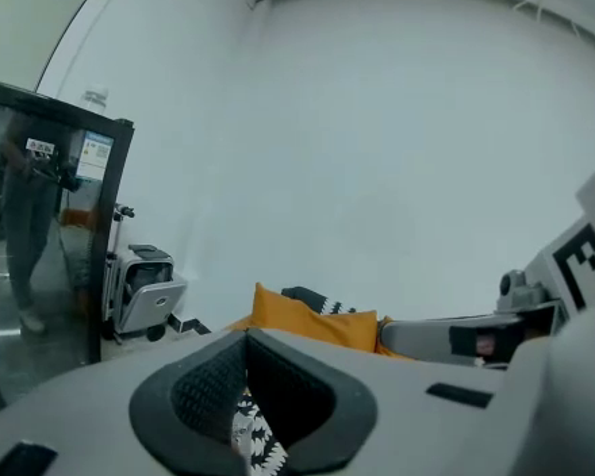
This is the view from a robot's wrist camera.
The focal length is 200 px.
[INFO] deeper object, the spot at column 137, row 188 vs the spot at column 221, row 257: The spot at column 221, row 257
[INFO] range the spot at column 360, row 119 to the spot at column 291, row 160: 41 centimeters
[INFO] the spot at column 135, row 138 or the spot at column 65, row 296 in front: The spot at column 65, row 296
[INFO] true distance the spot at column 65, row 296 to the spot at column 221, row 257: 87 centimeters
[INFO] closer: the spot at column 134, row 272 or the spot at column 360, row 119: The spot at column 134, row 272
[INFO] line length the spot at column 137, row 188 to the spot at column 135, row 138: 27 centimeters
[INFO] sensor-to-spot at column 291, row 160 distance: 105 centimeters
